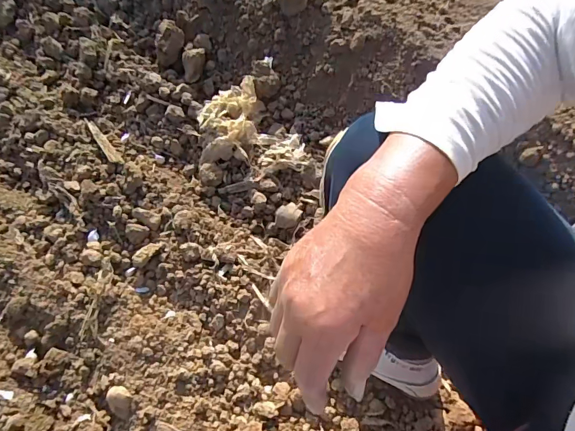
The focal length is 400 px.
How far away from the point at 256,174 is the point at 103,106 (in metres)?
0.369

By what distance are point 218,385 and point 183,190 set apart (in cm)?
35.1

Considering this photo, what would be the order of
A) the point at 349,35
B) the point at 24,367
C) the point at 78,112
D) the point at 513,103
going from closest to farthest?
the point at 513,103
the point at 24,367
the point at 349,35
the point at 78,112

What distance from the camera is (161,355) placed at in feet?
2.013

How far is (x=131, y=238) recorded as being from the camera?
27.64 inches

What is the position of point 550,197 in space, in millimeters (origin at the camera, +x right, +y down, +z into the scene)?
(436, -29, 663)

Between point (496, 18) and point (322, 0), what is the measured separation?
58.5 centimetres

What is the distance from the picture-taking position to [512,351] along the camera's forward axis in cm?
41.6

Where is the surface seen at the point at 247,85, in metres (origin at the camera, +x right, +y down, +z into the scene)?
(-0.080, -0.258, 0.798)

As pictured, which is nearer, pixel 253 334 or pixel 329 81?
pixel 253 334

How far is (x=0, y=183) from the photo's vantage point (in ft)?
2.489

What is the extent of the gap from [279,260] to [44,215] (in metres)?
0.425

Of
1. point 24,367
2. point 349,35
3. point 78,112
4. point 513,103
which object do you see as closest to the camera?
point 513,103

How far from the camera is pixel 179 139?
0.789 meters

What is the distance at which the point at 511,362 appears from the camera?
0.412m

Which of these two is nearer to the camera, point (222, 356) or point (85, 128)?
point (222, 356)

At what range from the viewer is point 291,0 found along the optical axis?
766 millimetres

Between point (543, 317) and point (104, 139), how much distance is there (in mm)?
761

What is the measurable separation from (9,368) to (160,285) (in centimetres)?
24.4

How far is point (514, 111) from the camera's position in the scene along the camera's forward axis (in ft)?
0.830

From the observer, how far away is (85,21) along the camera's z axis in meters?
0.899

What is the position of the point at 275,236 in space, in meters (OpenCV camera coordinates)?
(-0.022, 0.039, 0.729)
